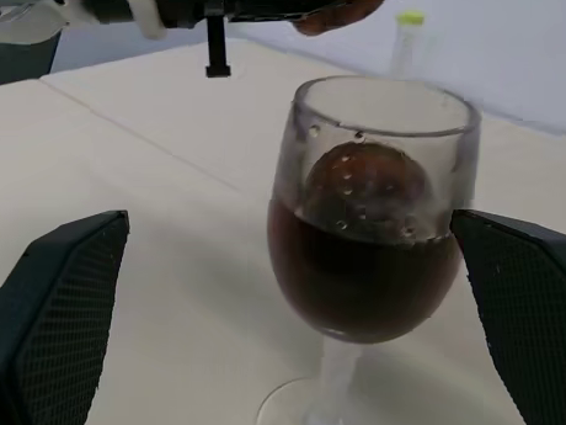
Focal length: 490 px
| distance between the surface at (126, 9) and the surface at (118, 134) | 0.319 m |
| distance between the surface at (481, 306) and the surface at (289, 166) | 0.088 m |
| distance between the surface at (283, 222) and the surface at (357, 331) | 0.046 m |
| the surface at (481, 306) vs the surface at (357, 331) nearer | the surface at (481, 306) |
| the surface at (283, 222) z distance from camera | 0.174 m |
| camera depth of the surface at (289, 166) | 0.170 m |
| camera-to-surface at (118, 134) distance | 0.509 m |
